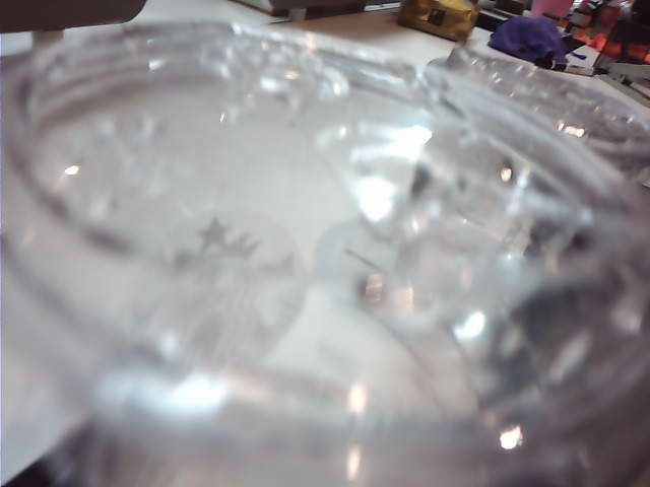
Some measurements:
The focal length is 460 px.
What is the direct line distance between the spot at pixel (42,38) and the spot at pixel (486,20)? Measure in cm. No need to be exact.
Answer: ~95 centimeters
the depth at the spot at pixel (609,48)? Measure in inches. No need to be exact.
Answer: ~38 inches
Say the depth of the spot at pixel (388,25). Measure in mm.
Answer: ~807 millimeters
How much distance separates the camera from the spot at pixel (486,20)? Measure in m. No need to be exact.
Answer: ~1.04 meters
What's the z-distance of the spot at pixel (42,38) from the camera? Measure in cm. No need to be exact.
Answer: ~38 centimeters
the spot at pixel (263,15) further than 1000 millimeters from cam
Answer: no
